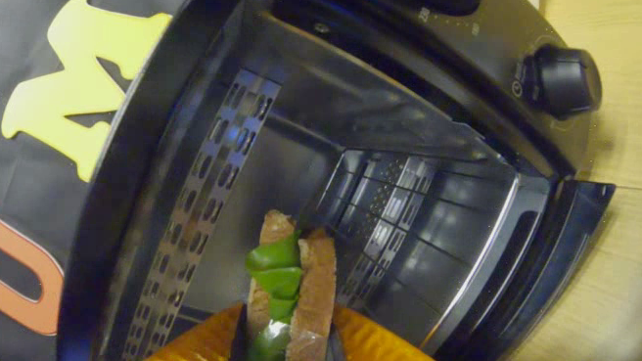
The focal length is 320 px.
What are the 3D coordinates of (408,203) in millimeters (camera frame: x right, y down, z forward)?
(58, 17, 203)

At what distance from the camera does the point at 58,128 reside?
1.439ft

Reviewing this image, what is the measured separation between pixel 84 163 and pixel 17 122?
0.22 m

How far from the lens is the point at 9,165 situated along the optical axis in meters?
0.41

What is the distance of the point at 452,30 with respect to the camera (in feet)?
0.27

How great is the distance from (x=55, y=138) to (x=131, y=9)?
1.089 ft

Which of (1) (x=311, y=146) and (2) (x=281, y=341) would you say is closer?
(2) (x=281, y=341)

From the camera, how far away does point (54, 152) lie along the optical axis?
439 mm

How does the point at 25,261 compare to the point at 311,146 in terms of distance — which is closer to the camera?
the point at 311,146

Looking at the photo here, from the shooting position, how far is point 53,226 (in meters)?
0.44

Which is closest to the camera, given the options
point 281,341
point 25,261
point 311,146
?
point 281,341

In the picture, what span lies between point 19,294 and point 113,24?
2.245ft

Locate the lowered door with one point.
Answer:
(474, 244)

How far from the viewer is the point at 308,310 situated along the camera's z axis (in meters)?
0.11

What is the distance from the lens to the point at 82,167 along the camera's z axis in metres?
0.46

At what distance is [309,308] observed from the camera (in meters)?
0.11

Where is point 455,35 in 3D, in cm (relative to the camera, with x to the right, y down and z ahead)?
(4.4, -5.1, 8.4)

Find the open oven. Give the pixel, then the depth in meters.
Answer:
[327,146], 0.340 meters

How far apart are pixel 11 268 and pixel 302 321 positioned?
71.5cm
